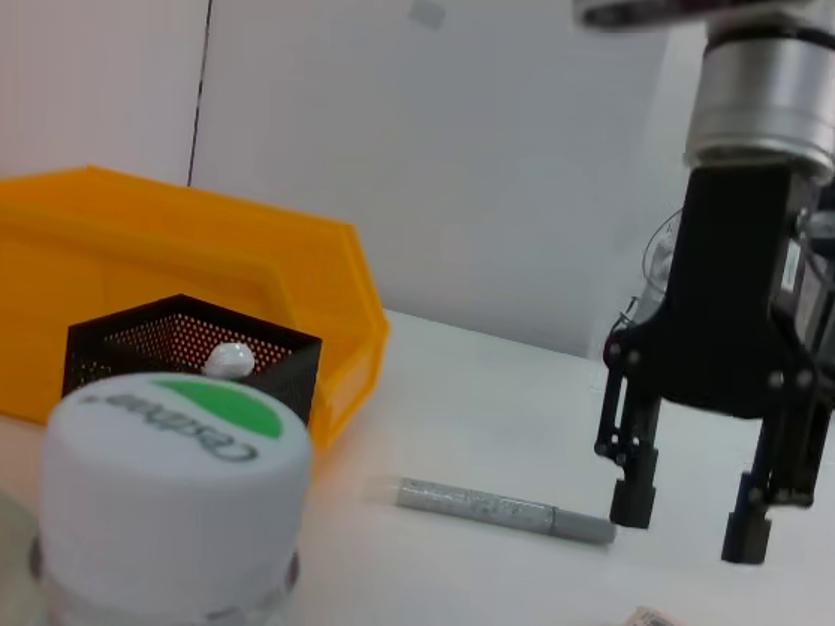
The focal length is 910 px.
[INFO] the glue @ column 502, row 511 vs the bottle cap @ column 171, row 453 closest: the bottle cap
